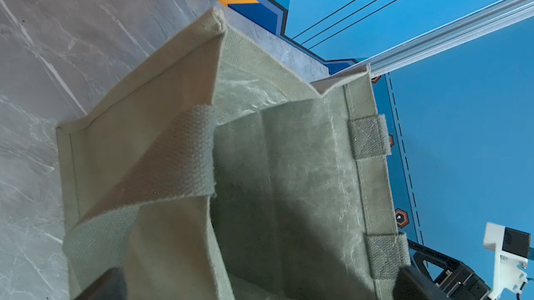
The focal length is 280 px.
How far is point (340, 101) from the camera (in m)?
0.306
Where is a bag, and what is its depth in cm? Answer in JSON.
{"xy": [211, 135], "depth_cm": 13.6}
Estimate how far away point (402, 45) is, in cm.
79.4
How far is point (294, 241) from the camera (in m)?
0.341
